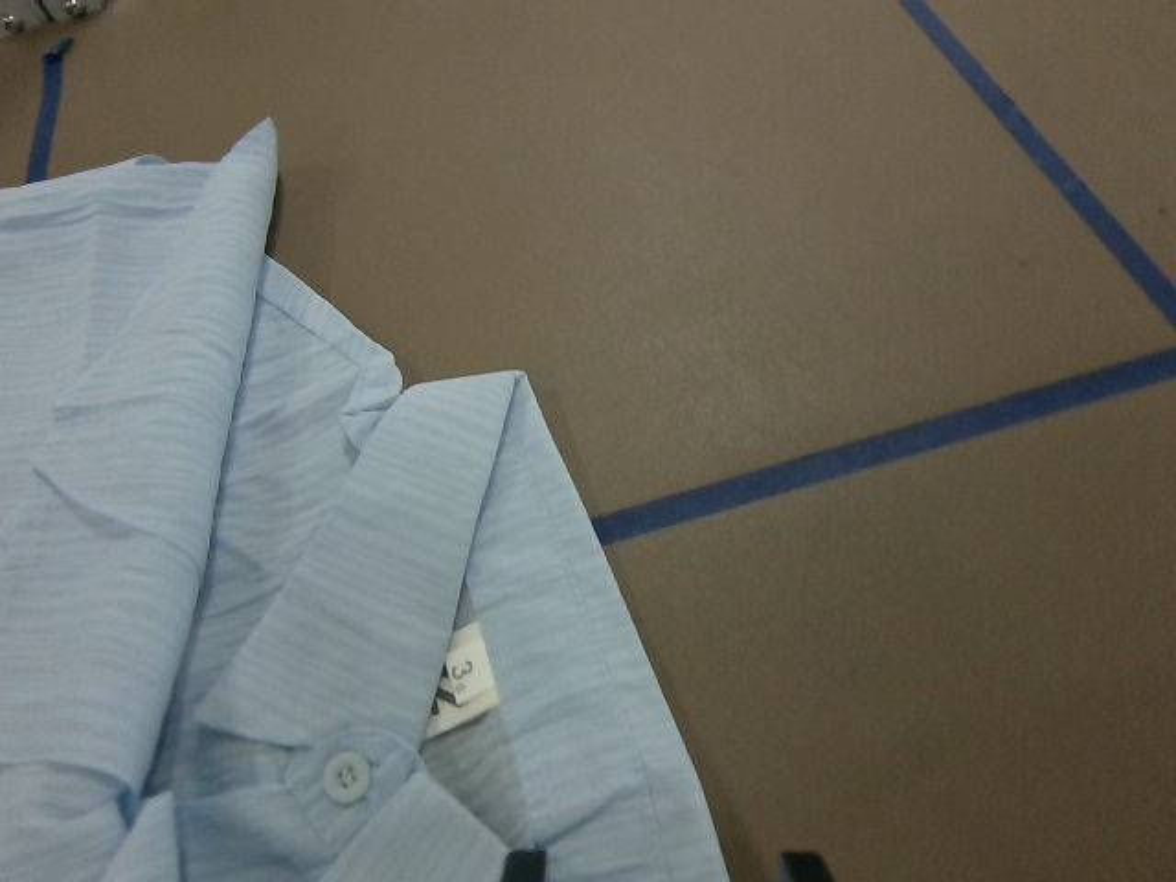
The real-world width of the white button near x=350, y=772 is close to 0.5in.
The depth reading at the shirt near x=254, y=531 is 10.7in.
